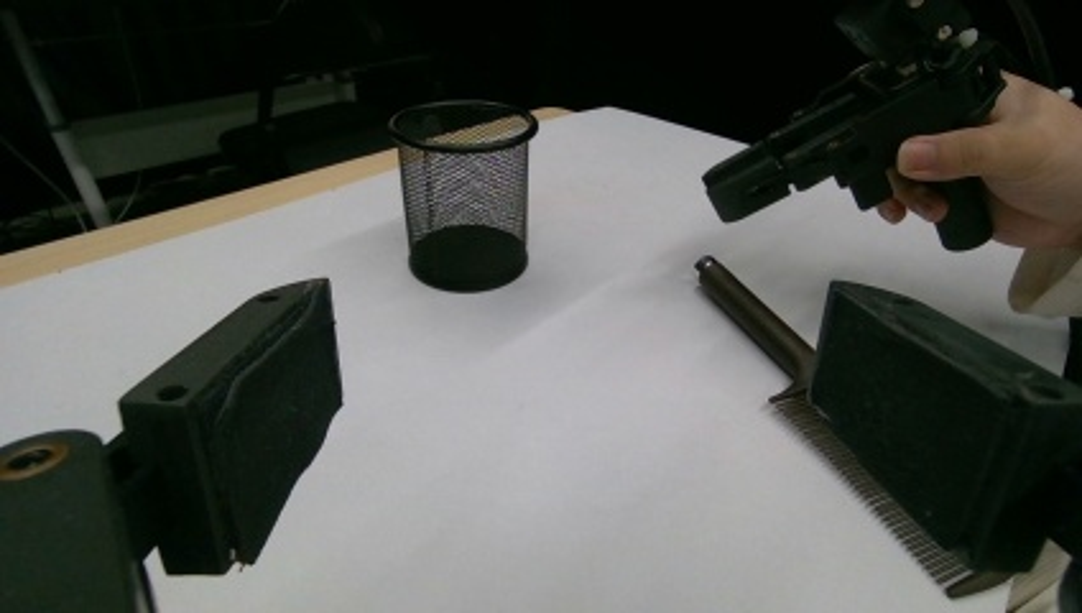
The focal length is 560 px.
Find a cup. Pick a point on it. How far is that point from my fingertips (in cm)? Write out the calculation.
Where the fingertips would meet: pixel (590, 316), depth: about 11.2 cm
Cup: pixel (483, 238), depth: about 34.5 cm
Forward = object depth - fingertip depth = 34.5 - 11.2 = 23.3 cm
Right of the fingertips: about -4.5 cm
Down from the fingertips: about -4.4 cm
Total distance = sqrt(forward^2 + right^2 + down^2) = sqrt(23.3^2 + (-4.5)^2 + (-4.4)^2) = 24.1 cm
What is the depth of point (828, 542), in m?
0.227
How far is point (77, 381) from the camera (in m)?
0.285
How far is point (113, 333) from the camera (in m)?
0.318
